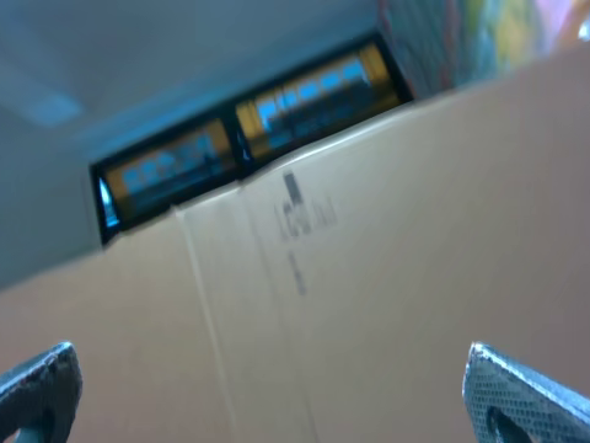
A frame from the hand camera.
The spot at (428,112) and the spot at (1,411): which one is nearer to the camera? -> the spot at (1,411)
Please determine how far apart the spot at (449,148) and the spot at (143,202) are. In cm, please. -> ~251.8 centimetres
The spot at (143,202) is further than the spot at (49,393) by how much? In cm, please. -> ~273.7 centimetres
